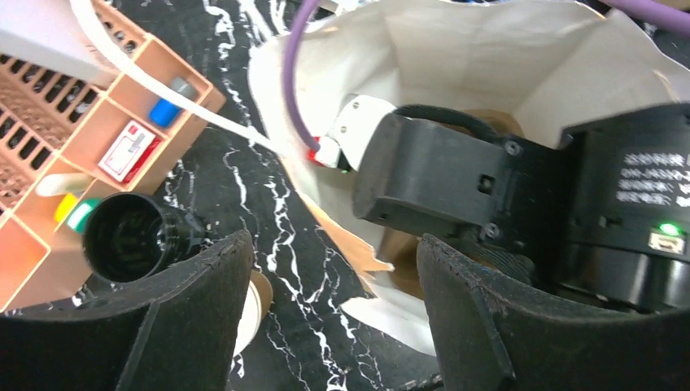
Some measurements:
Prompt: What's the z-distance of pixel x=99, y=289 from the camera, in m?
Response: 0.445m

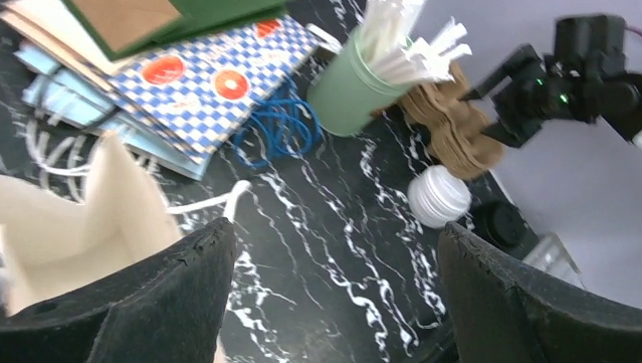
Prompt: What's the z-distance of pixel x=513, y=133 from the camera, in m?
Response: 0.591m

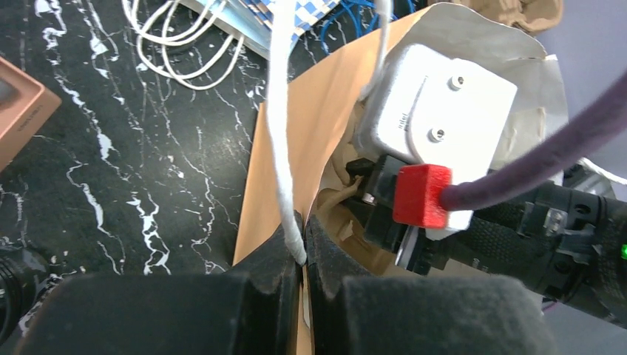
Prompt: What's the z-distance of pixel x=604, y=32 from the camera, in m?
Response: 0.539m

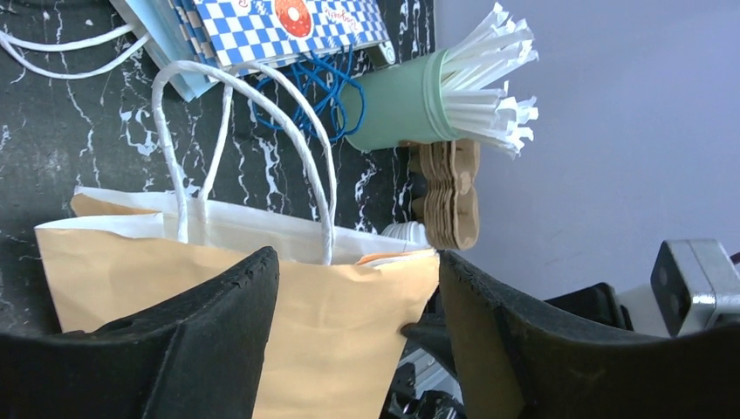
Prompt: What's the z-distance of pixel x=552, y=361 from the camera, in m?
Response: 0.060m

